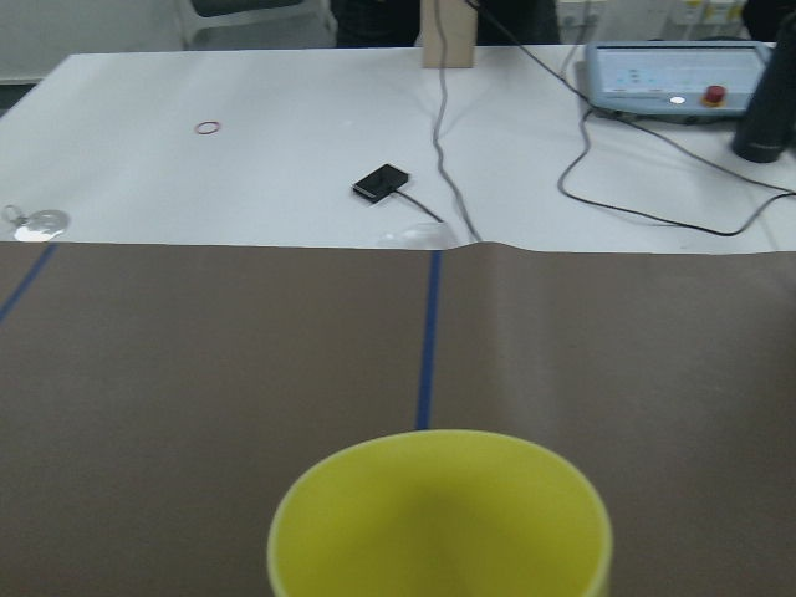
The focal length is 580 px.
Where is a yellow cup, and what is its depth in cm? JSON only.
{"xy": [363, 525], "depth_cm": 15.6}
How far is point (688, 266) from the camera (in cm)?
52.7
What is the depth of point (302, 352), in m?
0.497
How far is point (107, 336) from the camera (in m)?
0.530
